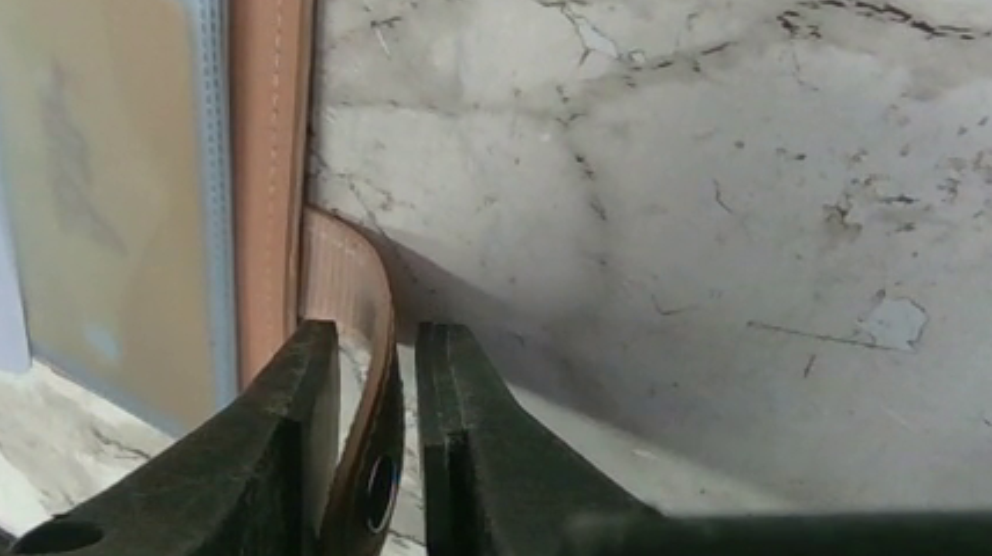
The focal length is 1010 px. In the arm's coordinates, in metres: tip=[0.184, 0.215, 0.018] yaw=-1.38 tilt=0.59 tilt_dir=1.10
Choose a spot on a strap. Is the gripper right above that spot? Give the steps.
Strap: pixel (348, 290)
Spot straight below the gripper: (381, 341)
Offset right in the picture ≈ -0.010 m
Offset up in the picture ≈ 0.003 m
Picture right, in the arm's axes = (cos(yaw), sin(yaw)) = (cos(-1.38), sin(-1.38)) = (0.190, -0.982)
Picture up, in the arm's axes = (-sin(yaw), cos(yaw)) = (0.982, 0.190)
Move = offset right × picture right + offset up × picture up = -0.010 × (0.190, -0.982) + 0.003 × (0.982, 0.190) = (0.001, 0.010) m
Target = tip + move = (0.184, 0.215) + (0.001, 0.010) = (0.185, 0.225) m
Length of the move = √(0.001² + 0.010²) = 0.010 m
Lined up (within 0.02 m)? 0.010 < 0.02, so yes
